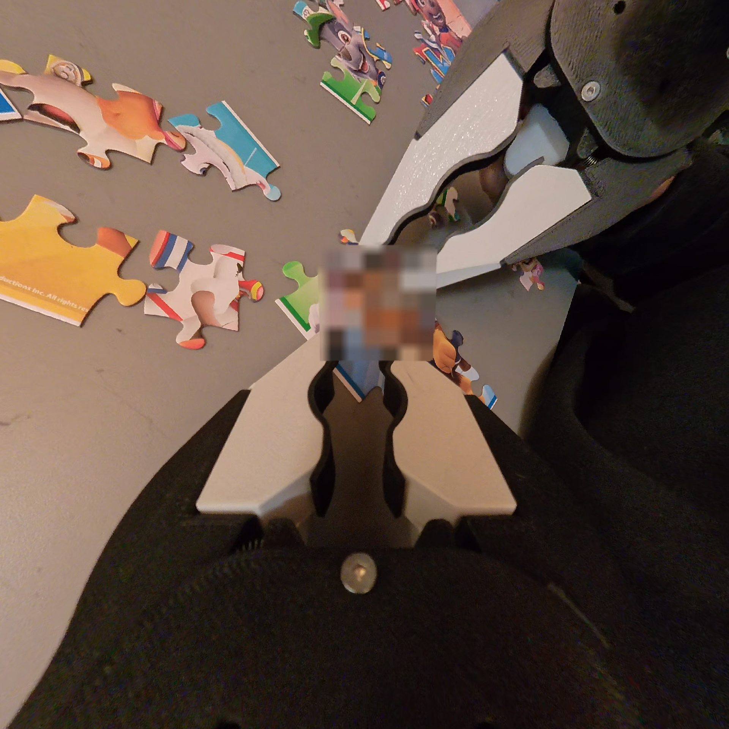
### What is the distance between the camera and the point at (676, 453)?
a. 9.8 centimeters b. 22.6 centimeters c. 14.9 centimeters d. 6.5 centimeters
c.

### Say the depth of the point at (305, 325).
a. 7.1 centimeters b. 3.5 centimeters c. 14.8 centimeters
c.

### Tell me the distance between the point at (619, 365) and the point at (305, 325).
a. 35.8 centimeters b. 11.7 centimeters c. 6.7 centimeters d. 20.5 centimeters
d.

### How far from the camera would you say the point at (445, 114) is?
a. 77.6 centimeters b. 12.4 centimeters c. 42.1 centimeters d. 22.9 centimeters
b.

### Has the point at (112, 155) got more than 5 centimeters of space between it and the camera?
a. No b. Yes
b.

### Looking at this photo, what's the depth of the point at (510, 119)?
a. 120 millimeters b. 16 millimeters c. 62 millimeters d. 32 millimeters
a.

